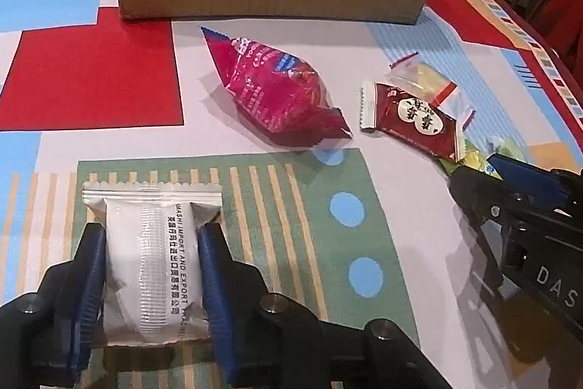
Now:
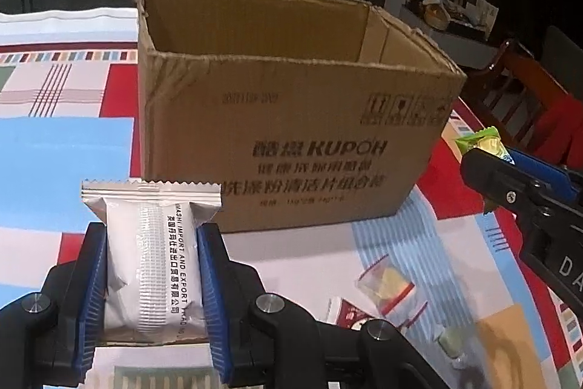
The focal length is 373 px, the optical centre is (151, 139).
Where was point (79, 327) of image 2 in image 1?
on the gripper
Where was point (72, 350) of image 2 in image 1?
on the gripper
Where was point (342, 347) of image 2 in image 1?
on the gripper
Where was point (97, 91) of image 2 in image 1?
out of view
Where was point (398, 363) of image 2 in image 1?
on the gripper
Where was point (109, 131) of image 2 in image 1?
out of view
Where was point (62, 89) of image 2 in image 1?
out of view
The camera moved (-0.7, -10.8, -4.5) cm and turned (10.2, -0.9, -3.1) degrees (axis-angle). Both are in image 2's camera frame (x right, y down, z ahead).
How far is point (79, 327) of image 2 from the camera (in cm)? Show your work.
In image 1: it moves with the camera, so can't triangulate
Depth by eye ≈ 7.0 cm
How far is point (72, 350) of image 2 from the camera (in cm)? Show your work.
In image 1: it moves with the camera, so can't triangulate
Depth by eye ≈ 6.4 cm
